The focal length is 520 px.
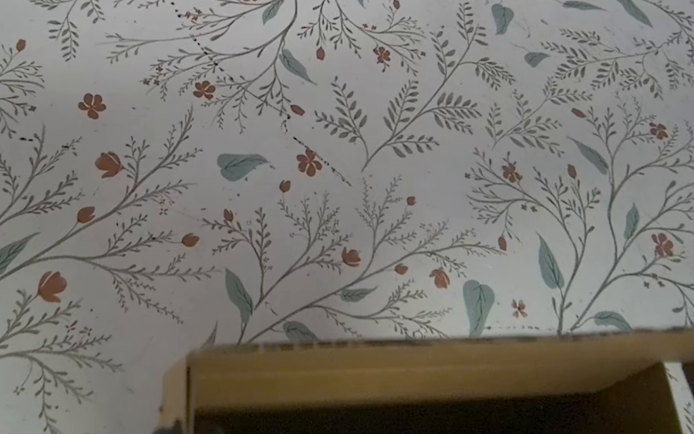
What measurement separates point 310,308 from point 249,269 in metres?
0.04

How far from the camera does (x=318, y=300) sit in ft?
1.00

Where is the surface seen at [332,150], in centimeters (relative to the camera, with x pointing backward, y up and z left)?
(-34.3, 4.0, 1.2)

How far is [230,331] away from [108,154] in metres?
0.12

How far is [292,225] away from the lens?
1.033 feet

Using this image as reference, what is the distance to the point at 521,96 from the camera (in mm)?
419

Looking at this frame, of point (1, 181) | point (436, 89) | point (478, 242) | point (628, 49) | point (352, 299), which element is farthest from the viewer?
point (628, 49)

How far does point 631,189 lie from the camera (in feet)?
1.39

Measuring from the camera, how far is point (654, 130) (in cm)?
45.6

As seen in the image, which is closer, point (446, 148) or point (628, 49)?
point (446, 148)

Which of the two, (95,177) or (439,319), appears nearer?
(95,177)

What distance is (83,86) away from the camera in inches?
11.38

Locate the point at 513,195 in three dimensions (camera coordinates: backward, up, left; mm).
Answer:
(-384, 15, -101)

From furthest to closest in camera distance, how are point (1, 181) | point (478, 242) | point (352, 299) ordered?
1. point (478, 242)
2. point (352, 299)
3. point (1, 181)

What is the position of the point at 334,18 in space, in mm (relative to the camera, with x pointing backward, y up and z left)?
(-381, 137, 11)

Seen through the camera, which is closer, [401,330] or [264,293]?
[264,293]

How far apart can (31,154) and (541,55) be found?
1.235ft

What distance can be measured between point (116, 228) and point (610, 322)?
29.9 centimetres

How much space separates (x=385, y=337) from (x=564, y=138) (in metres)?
0.20

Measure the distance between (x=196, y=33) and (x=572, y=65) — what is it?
0.29 meters

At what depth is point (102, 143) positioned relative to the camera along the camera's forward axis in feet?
0.93

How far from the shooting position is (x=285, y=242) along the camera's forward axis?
1.017 feet

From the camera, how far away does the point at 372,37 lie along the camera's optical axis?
1.272ft
